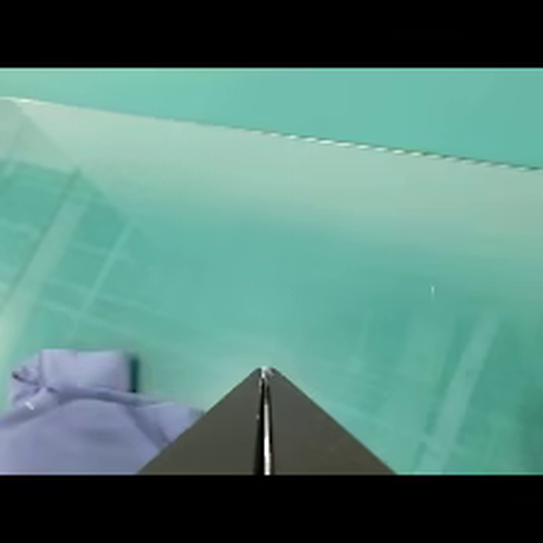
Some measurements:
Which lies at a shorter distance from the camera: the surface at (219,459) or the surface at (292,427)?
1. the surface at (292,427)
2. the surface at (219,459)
2. the surface at (219,459)
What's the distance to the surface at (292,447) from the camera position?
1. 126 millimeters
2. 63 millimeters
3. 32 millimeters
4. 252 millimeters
1. 126 millimeters
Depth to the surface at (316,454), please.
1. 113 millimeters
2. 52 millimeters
1. 113 millimeters
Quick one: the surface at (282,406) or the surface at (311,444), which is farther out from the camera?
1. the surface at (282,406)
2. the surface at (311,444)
1. the surface at (282,406)
